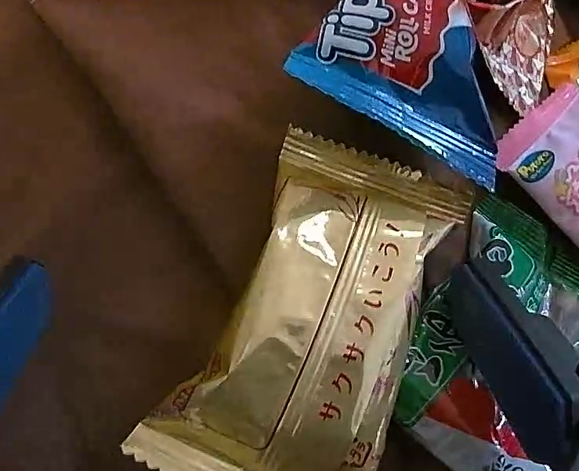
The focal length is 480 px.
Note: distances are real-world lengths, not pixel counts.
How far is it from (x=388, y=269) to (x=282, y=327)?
0.03 metres

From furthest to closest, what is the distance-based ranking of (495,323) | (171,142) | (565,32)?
1. (565,32)
2. (171,142)
3. (495,323)

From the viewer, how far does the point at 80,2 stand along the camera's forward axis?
0.11 m

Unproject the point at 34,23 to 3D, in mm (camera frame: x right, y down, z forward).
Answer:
(-69, -54, 108)

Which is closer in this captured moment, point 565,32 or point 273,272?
point 273,272

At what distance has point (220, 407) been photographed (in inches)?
3.55

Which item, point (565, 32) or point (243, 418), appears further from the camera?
point (565, 32)

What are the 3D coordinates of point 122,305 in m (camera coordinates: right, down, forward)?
(-0.034, 0.015, 0.095)

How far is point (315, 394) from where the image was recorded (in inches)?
3.60

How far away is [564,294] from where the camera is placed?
0.372 feet

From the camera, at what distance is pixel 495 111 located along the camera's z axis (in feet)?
0.41

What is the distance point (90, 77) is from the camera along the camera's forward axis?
0.11 metres

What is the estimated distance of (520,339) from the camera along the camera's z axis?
0.249 ft

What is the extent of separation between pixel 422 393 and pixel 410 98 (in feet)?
0.21

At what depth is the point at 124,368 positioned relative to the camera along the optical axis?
95 mm

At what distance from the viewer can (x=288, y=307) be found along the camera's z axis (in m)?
0.10

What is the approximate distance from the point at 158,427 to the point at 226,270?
36 mm

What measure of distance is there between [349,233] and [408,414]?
0.04 metres

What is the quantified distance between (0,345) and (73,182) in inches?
1.57

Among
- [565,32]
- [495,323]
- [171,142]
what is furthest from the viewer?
[565,32]

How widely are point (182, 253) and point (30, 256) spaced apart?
33 mm

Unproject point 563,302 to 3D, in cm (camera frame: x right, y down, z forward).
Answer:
(7.2, 2.1, 11.3)

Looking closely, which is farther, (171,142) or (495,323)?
(171,142)
